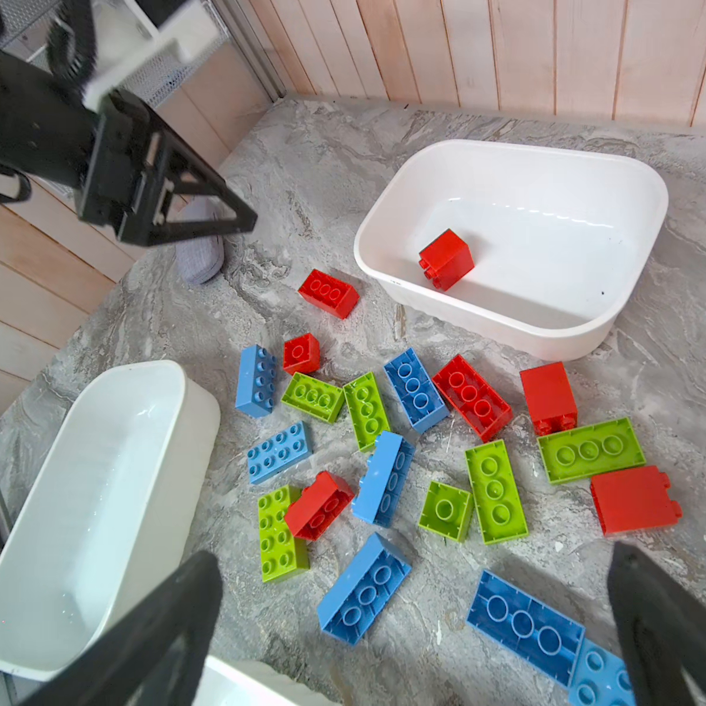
Would the claim 'the blue brick at (x=370, y=579) sits to the left of the green brick at (x=503, y=525) from the camera's view' be a mistake?
No
If someone named the wrong side of the green brick at (x=503, y=525) for the blue brick at (x=370, y=579) from the camera's view, which side would the error say: right or left?
Right
